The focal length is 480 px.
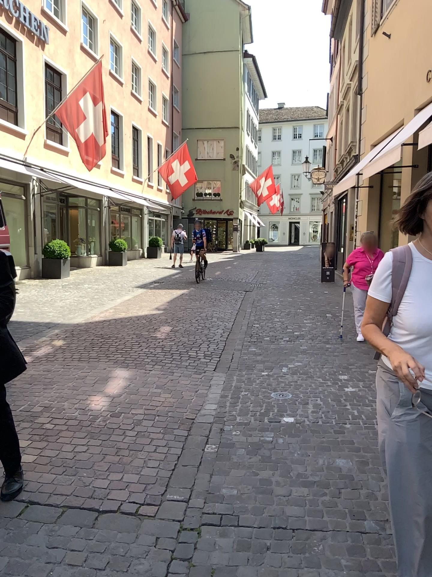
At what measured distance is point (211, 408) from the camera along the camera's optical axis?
4180 mm

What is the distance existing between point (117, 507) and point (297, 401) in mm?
2090

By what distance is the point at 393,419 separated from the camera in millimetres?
1773

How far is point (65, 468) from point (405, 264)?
95.2 inches

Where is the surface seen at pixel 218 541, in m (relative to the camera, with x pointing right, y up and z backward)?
(0.01, -1.27, -2.40)

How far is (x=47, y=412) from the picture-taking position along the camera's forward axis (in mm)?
3896

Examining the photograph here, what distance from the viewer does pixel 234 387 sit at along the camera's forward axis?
4.70 metres

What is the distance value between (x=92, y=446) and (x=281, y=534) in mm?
1520

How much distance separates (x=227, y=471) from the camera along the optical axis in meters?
3.08

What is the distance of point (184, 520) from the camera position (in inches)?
101

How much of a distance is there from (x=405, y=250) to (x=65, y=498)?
2.25 metres

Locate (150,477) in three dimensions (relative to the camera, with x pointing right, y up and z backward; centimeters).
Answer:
(-41, -118, -298)

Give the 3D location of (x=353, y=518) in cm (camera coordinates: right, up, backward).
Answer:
(72, -123, -255)

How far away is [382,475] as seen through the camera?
295cm

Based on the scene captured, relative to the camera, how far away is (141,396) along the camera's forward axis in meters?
4.39

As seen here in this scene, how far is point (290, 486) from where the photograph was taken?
2.88 metres
